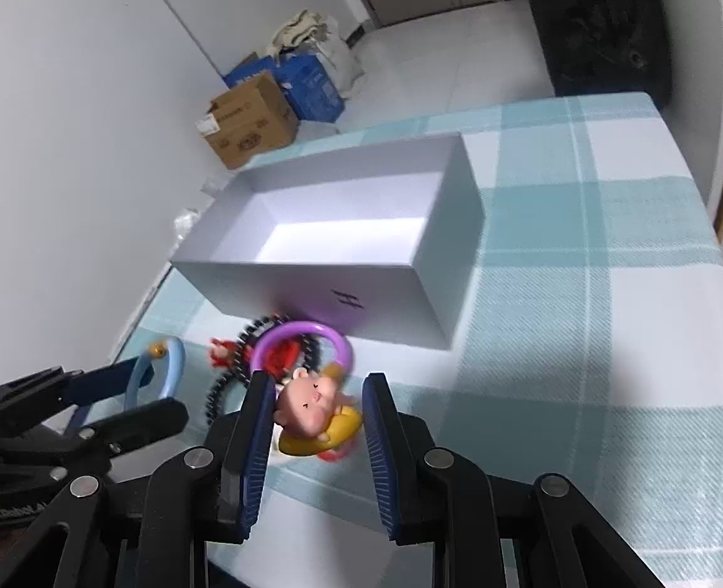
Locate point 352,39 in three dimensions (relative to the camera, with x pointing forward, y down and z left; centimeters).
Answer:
(208.0, -161.2, 1.7)

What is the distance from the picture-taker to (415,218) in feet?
0.842

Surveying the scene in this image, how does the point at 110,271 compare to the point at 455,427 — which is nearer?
the point at 455,427

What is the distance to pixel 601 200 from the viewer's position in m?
0.199

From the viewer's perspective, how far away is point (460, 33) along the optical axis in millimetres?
1589

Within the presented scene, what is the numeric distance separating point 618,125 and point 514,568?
29.3 centimetres

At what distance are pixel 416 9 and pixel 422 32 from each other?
15.82 inches

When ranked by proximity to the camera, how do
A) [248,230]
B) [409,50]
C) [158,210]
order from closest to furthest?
[248,230], [158,210], [409,50]

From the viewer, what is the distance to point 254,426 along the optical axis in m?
0.085

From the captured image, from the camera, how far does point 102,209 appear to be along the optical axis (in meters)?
0.915

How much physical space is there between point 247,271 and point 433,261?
0.101 m

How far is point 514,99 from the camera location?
1.056 m

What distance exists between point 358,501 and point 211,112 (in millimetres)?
1224

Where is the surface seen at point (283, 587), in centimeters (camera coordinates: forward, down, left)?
(13.9, 13.6, 3.2)

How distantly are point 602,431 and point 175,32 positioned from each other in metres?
1.526

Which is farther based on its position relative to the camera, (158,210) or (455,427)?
(158,210)

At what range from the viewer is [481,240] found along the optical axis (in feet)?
0.731

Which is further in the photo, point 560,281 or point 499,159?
point 499,159

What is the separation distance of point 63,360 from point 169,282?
0.816 metres

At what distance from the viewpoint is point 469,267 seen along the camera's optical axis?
20.6cm

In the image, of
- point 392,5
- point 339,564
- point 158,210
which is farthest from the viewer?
point 392,5

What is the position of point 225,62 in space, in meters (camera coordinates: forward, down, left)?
(1.249, -0.907, 0.510)

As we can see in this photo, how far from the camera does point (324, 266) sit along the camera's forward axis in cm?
16.8
